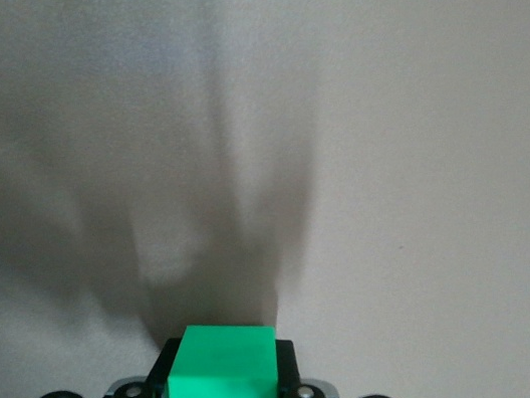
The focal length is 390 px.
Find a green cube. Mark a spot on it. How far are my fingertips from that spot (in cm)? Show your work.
Where the fingertips would meet: at (229, 378), depth ≈ 16.4 cm
Green cube: at (223, 380), depth ≈ 12.0 cm
Ahead = object depth - fingertip depth = 12.0 - 16.4 = -4.4 cm
Right of the fingertips ≈ 0.1 cm
Down from the fingertips ≈ -1.6 cm
Total distance = √(ahead² + right² + down²) = √((-4.4)² + 0.1² + (-1.6)²) = 4.7 cm
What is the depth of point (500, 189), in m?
0.17
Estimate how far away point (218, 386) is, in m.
0.12
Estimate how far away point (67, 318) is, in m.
0.16
